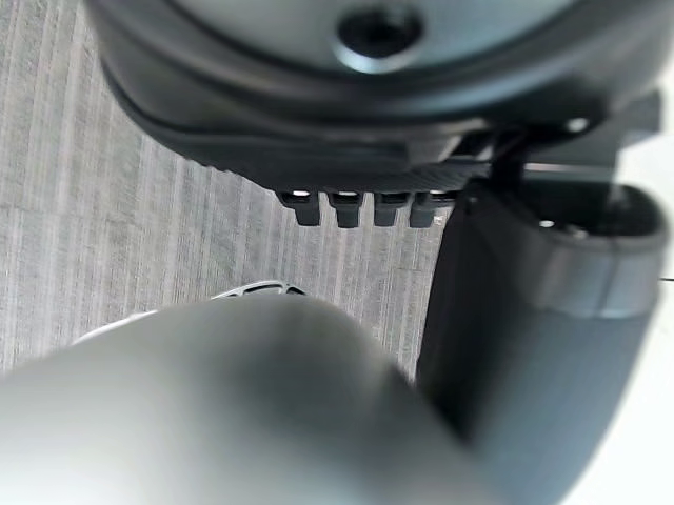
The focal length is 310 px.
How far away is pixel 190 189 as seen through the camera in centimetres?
57.5

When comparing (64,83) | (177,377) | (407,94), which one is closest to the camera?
(407,94)

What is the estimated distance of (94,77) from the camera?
0.525 metres

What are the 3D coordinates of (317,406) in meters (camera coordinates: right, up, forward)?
(-0.007, -0.029, 0.066)

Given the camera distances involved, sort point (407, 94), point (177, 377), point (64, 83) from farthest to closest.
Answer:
point (64, 83) > point (177, 377) > point (407, 94)

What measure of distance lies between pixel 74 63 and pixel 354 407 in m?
0.741

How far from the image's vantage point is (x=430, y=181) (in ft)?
0.217

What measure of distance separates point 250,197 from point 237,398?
22.81 inches

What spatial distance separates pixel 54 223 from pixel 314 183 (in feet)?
2.183

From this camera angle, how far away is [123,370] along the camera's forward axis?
0.206 ft

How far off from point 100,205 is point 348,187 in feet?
2.121

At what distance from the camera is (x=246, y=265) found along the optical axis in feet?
1.989

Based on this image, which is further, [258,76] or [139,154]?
[139,154]

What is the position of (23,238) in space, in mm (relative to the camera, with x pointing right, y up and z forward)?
(-535, 48, 511)

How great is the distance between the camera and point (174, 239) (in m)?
0.583

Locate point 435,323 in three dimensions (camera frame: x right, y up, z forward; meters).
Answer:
(0.017, -0.011, 0.064)

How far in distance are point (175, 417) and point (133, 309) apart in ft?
2.073

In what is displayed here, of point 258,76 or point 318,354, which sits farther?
point 318,354

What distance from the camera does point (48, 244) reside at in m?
0.524

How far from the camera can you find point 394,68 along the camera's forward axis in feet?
0.147

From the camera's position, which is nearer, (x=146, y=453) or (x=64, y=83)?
(x=146, y=453)

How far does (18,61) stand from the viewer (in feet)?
1.596

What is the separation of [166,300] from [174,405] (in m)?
0.614
